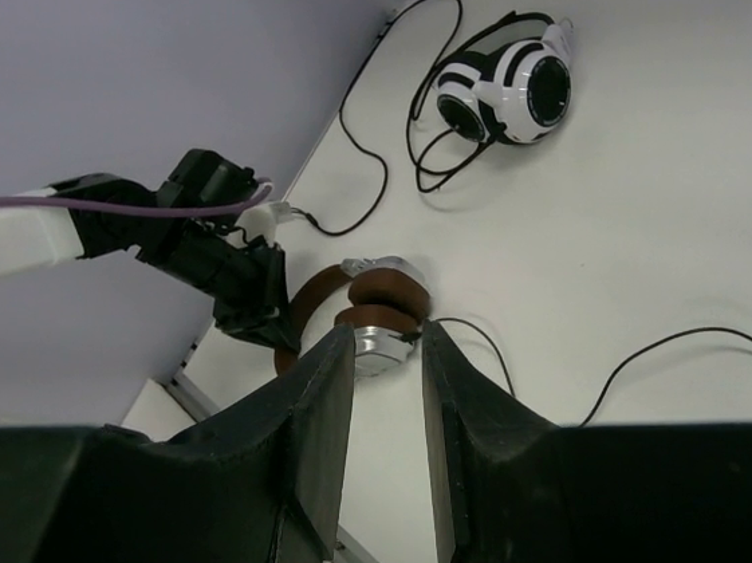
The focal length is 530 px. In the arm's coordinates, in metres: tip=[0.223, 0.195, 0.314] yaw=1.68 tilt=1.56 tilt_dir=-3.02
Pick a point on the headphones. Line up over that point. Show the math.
Headphones: pixel (506, 94)
Going straight down, the gripper lands at: (664, 527)
Offset right in the picture ≈ -0.011 m
Offset up in the picture ≈ 0.355 m
Picture right, in the arm's axes = (cos(yaw), sin(yaw)) = (cos(1.68), sin(1.68)) = (-0.109, 0.994)
Picture up, in the arm's axes = (-sin(yaw), cos(yaw)) = (-0.994, -0.109)
Move = offset right × picture right + offset up × picture up = -0.011 × (-0.109, 0.994) + 0.355 × (-0.994, -0.109) = (-0.352, -0.050) m
Target = tip + move = (0.223, 0.195) + (-0.352, -0.050) = (-0.129, 0.145) m
Distance to move = √((-0.352)² + (-0.050)²) = 0.356 m
Lined up to begin with (within 0.02 m)? 0.356 ≥ 0.02, so no
